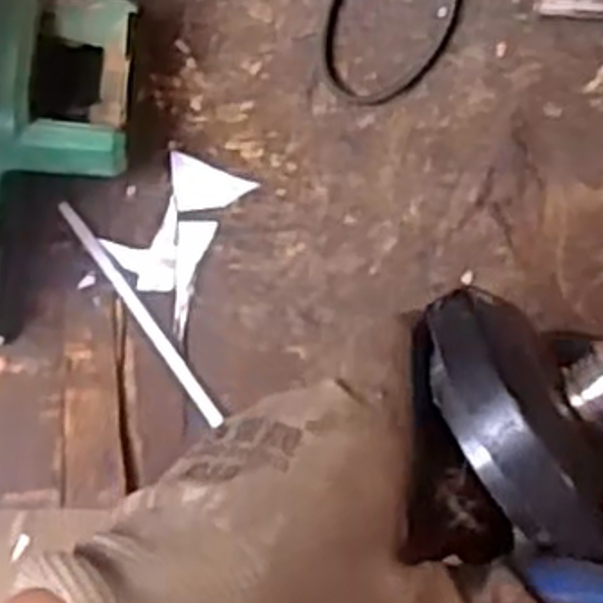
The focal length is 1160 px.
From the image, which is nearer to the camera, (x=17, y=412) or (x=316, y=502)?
(x=316, y=502)

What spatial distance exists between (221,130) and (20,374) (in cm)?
14.4

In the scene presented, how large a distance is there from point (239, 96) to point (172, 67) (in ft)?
0.11

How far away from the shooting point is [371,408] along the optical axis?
0.959 feet

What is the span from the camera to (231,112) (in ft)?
1.71

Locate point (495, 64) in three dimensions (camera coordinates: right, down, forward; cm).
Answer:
(8.7, -10.6, 51.5)

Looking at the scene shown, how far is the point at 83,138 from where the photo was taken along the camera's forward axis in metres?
0.46

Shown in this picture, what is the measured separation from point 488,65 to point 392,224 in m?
0.08

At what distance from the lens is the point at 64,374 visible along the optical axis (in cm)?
52.9

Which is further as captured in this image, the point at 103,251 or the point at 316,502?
the point at 103,251

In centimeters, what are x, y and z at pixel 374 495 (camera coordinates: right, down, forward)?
(1.6, 4.4, 27.5)

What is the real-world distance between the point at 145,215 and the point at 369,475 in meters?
0.27

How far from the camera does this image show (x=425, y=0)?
512 millimetres

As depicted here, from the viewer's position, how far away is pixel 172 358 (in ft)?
1.72

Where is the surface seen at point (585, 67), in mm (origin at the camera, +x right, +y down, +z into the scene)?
(126, -104, 515)

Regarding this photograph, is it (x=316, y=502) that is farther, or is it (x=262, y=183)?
(x=262, y=183)

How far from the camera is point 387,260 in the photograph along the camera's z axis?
0.52 meters

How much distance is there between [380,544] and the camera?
0.27 meters

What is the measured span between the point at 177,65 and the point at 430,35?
115 mm

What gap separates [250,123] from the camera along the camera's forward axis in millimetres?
520

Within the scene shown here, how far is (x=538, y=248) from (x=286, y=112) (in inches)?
4.96
